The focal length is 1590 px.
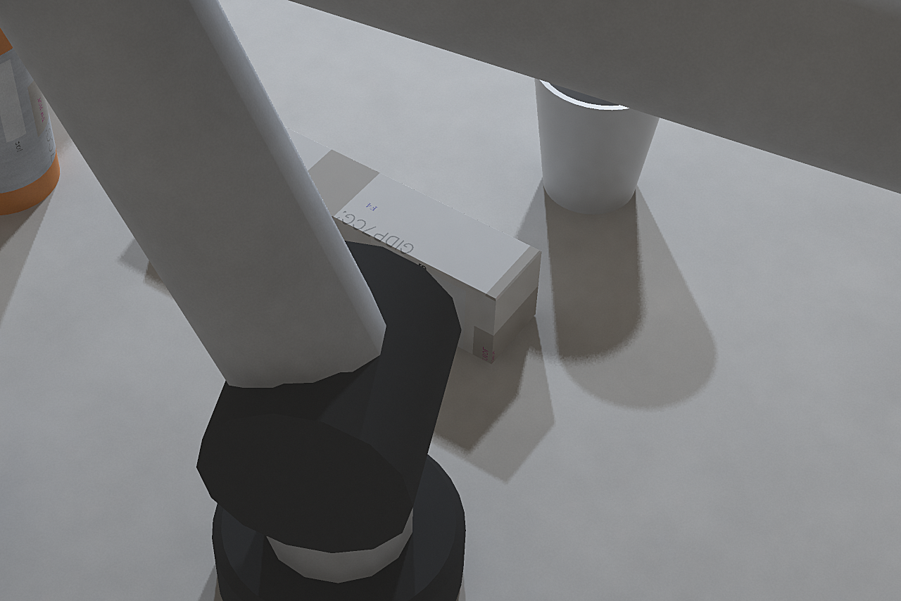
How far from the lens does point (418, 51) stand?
90.6cm

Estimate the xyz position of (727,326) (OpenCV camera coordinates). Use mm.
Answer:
(133, 13, 768)

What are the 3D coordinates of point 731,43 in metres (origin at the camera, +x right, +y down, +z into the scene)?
(0.072, -0.066, 0.410)

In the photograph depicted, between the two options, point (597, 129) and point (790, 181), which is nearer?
point (597, 129)

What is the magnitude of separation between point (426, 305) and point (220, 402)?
0.083 meters

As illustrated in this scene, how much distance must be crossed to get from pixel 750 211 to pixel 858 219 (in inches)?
2.19

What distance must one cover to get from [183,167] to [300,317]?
0.236 ft

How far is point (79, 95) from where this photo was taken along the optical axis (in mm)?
462

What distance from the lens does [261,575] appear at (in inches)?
24.55

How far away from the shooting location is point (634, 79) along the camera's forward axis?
0.422m

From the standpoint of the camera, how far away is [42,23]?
0.444 metres

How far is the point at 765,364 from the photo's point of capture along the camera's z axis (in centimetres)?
75.2

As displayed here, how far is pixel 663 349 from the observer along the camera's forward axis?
75.7 centimetres

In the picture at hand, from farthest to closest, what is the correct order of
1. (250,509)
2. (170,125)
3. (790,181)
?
(790,181) → (250,509) → (170,125)

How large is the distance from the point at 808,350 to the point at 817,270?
55 millimetres

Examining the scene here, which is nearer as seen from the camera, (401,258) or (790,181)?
(401,258)

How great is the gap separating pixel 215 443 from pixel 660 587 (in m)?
0.217

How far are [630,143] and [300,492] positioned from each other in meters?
0.297

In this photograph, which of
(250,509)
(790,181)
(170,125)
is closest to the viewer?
(170,125)

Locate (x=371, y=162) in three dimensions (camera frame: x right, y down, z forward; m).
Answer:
(-0.042, -0.073, 0.841)

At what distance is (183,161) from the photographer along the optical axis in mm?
477

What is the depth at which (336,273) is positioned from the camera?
20.86 inches

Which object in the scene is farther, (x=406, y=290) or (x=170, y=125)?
(x=406, y=290)
